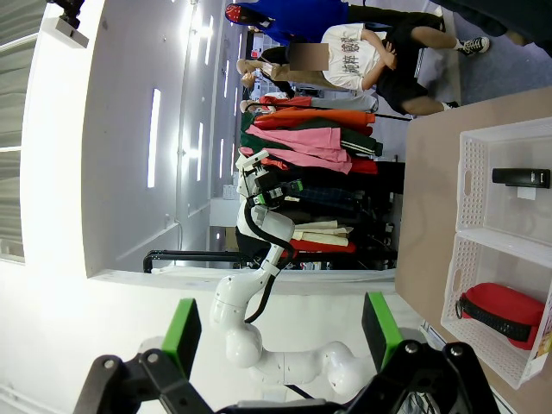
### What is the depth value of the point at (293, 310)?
184.2 centimetres

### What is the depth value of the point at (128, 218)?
242.0 centimetres

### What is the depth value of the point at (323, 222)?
206.0 centimetres

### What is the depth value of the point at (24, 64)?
187.3 centimetres

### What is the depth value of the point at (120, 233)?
227.6 centimetres

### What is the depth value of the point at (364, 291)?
199.9 centimetres

